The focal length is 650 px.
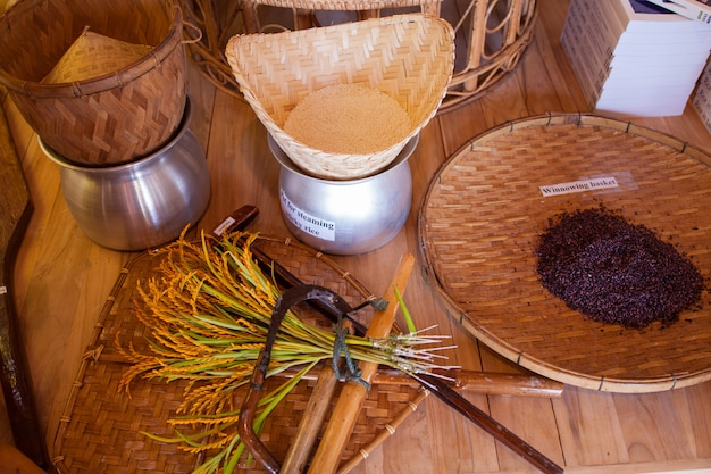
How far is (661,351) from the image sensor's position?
1.05 metres

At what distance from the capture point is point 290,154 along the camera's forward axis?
1.05 metres

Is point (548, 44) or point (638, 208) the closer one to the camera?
point (638, 208)

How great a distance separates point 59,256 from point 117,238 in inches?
6.1

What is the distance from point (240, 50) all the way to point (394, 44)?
0.92ft

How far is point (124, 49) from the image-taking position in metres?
1.13

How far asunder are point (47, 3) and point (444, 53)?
2.24 feet

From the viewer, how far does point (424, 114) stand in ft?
3.67

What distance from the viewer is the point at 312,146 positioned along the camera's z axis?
111 cm

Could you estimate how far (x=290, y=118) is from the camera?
45.2 inches

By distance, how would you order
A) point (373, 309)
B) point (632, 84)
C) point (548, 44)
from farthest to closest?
point (548, 44) → point (632, 84) → point (373, 309)

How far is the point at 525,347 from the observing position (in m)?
1.06

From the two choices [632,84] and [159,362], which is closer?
[159,362]

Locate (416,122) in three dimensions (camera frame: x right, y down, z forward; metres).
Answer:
(0.11, -0.20, 1.15)

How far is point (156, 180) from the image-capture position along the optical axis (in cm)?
114

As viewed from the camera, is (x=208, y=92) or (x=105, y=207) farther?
(x=208, y=92)

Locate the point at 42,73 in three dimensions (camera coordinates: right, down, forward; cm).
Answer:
(-55, -29, 115)

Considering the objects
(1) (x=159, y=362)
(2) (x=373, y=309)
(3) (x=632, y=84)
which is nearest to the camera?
(1) (x=159, y=362)

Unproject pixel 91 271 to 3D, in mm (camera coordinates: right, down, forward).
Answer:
(-504, 65, 1248)

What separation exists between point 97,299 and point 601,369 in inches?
35.0

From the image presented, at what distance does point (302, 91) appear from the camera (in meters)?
1.21

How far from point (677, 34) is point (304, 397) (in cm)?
100

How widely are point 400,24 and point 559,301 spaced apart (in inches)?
22.1
